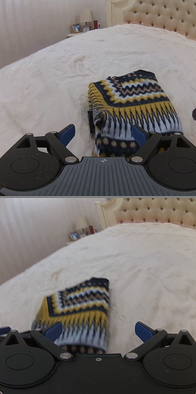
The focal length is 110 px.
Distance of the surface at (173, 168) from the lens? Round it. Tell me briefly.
4cm, roughly.

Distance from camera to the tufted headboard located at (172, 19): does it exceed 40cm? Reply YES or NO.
YES.

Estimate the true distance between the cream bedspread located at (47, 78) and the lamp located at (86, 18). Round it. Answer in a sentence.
I get 155cm.

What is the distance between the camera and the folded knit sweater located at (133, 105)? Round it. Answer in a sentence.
The folded knit sweater located at (133, 105) sits about 23cm away.

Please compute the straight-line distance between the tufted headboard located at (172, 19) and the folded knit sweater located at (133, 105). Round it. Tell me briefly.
Looks like 139cm.

